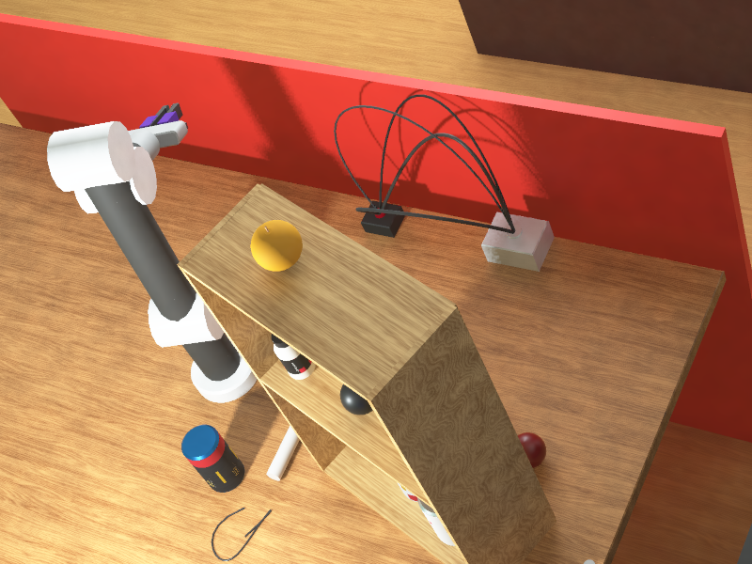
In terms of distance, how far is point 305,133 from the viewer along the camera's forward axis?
280.9 centimetres

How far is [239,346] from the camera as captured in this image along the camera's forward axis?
7.114ft

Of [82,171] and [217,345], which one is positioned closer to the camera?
[82,171]

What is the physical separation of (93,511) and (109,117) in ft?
3.003

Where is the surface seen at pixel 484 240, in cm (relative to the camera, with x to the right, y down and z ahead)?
(18.6, -7.2, 257.9)

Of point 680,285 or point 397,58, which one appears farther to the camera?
point 397,58

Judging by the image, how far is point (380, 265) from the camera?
1.909 meters

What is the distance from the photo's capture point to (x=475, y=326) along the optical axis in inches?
100.23

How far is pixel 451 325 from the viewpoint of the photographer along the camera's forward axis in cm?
184.5

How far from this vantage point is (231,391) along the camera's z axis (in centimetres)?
258.7

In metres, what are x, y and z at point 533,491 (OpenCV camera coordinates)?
(0.230, 0.305, 2.195)

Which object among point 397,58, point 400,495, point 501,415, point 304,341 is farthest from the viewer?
point 397,58

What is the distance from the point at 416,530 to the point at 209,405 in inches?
18.93

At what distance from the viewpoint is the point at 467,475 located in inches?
80.22

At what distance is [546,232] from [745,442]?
79.5cm

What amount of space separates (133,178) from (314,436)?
1.643 feet

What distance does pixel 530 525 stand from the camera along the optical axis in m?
2.238

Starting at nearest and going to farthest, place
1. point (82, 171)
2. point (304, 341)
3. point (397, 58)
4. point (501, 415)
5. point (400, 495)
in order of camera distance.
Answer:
point (304, 341)
point (501, 415)
point (82, 171)
point (400, 495)
point (397, 58)

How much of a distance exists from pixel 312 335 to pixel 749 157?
1.882 meters

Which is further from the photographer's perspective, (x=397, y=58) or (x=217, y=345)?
(x=397, y=58)

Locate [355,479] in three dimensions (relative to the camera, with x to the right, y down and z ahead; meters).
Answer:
(-0.033, 0.320, 2.433)

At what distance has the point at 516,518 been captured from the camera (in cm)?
219.6

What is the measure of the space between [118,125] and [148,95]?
74.2 cm
